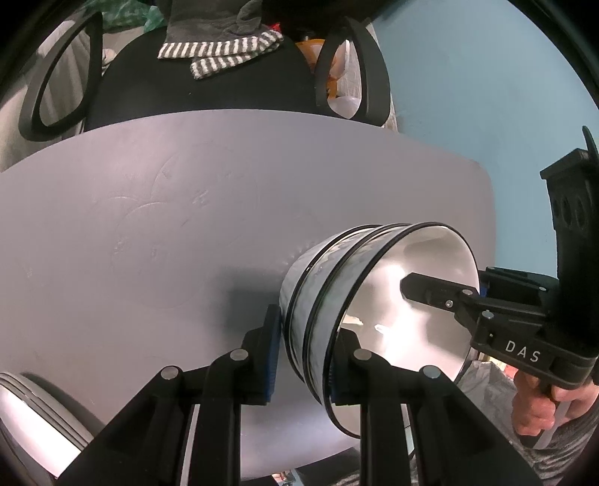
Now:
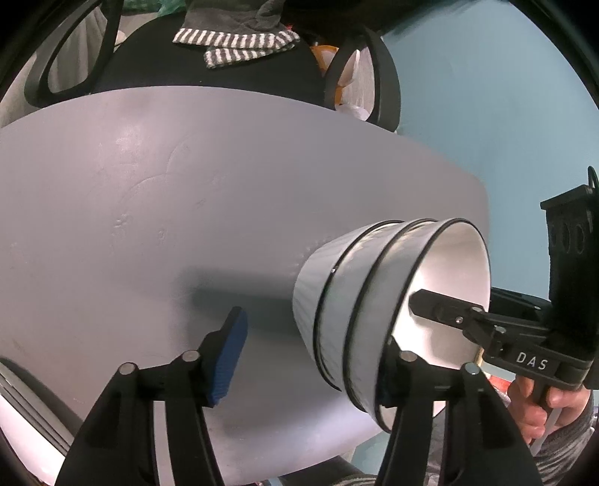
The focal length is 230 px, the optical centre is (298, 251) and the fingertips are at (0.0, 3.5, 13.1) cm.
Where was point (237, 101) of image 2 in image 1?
[216, 120]
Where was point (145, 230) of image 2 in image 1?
[140, 252]
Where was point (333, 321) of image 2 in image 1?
[300, 318]
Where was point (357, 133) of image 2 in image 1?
[342, 135]
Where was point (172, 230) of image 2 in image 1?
[163, 250]
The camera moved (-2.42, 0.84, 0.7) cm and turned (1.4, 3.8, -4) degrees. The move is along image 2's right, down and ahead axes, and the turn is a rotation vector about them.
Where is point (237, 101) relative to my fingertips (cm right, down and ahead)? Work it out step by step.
In image 1: (216, 120)
Lens distortion: too large to triangulate
Depth ≈ 13.1 cm
Right of the camera ≈ -4.3 cm
Down from the camera ≈ -10.5 cm
From the fingertips = (right, down, depth) - fingertips = (-4.3, -10.5, 13.1) - (0.0, 3.5, 13.1) = (-4.3, -14.0, 0.0) cm
Would closing now pinch that exact spot? no
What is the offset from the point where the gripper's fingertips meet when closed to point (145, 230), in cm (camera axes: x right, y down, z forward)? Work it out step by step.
In image 1: (140, 252)
Lens distortion: too large to triangulate
Depth ≈ 11.5 cm
Right of the camera ≈ -9.2 cm
Down from the camera ≈ -1.3 cm
From the fingertips = (right, down, depth) - fingertips = (-9.2, -1.3, 11.5) - (0.0, 3.5, 13.1) = (-9.2, -4.8, -1.6) cm
Would closing now pinch that exact spot? no
